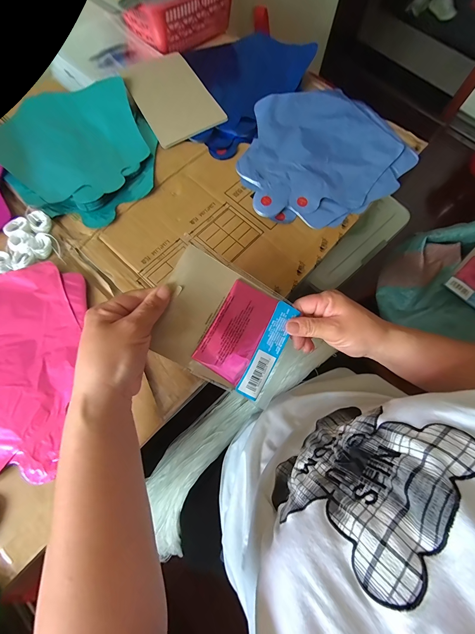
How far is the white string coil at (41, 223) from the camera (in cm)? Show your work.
Edges: (28, 221), (52, 221)
Physical size ≈ 3.3 cm
Apparent size = 52 - 28 = 24 px
Focal length ≈ 270 px
Depth = focal length · physical size / apparent size = 270 · 3.3 / 24 = 37.1 cm
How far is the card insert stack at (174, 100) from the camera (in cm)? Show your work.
Edges: (151, 59), (196, 135)
Physical size ≈ 14.3 cm
Apparent size = √((196 - 151)² + (135 - 59)²) = 88 px
Depth = focal length · physical size / apparent size = 270 · 14.3 / 88 = 43.9 cm
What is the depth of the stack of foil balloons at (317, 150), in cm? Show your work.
Edges: (237, 161), (418, 161)
Physical size ≈ 28.0 cm
Apparent size = 418 - 237 = 181 px
Depth = focal length · physical size / apparent size = 270 · 28.0 / 181 = 41.8 cm
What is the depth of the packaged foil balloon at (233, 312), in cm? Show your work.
Edges: (167, 283), (284, 348)
Physical size ≈ 14.3 cm
Apparent size = √((284 - 167)² + (348 - 283)²) = 134 px
Depth = focal length · physical size / apparent size = 270 · 14.3 / 134 = 28.8 cm
